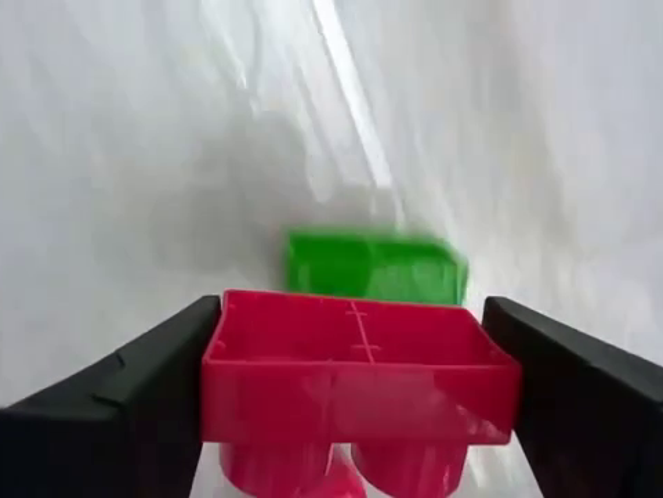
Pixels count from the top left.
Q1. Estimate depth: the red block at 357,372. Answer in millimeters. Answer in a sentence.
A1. Seen from the camera, the red block at 357,372 lies at a depth of 76 mm.

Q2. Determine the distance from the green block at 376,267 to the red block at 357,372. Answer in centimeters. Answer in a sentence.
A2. The segment joining the green block at 376,267 and the red block at 357,372 has a length of 9.9 cm.

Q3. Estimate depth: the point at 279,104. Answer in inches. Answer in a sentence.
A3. Measured from the camera, the point at 279,104 is 6.8 in away.

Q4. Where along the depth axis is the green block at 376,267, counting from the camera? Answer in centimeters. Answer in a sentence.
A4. The camera is separated from the green block at 376,267 by 17.3 cm.

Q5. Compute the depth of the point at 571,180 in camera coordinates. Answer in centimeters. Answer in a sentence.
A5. The depth of the point at 571,180 is 19.3 cm.

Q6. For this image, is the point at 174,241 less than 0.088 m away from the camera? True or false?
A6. false

